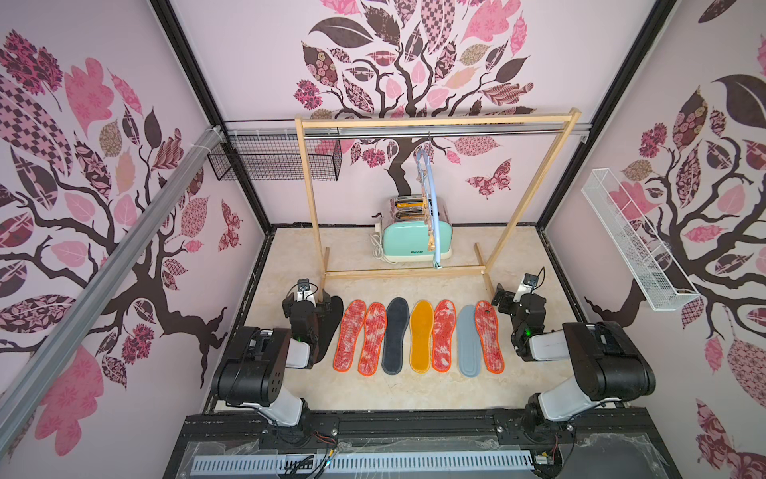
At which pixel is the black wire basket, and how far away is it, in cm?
(265, 163), 107.6 cm
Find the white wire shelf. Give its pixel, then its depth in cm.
(659, 276), 68.2 cm
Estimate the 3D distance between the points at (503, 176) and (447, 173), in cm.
22.7
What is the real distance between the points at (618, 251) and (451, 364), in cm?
56.7
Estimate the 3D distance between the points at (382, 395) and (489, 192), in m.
0.852
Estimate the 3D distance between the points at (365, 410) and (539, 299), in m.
0.557
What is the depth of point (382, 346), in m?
0.903
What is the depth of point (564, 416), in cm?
60.2
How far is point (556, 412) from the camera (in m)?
0.605
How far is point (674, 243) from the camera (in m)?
0.694
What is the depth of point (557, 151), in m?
0.681
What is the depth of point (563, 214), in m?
1.160
